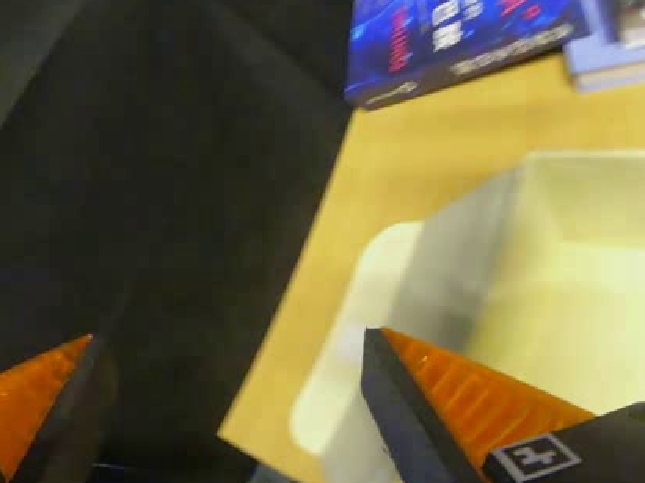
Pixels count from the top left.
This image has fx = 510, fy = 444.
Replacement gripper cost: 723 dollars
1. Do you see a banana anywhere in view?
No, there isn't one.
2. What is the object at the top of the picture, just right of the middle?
It is a thick book with a blue cover and red and white lettering.
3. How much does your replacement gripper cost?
The replacement gripper costs 723 dollars.
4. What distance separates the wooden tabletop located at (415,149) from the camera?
51.8 cm
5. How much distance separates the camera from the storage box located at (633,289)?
32.7 cm
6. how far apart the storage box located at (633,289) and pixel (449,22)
33.1 cm
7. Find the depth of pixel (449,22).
45.5 cm
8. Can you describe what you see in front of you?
A blurry view shows a pale open container on a light wooden surface with books behind it, a dark area to the left, and orange-and-black gripper fingers at the bottom.
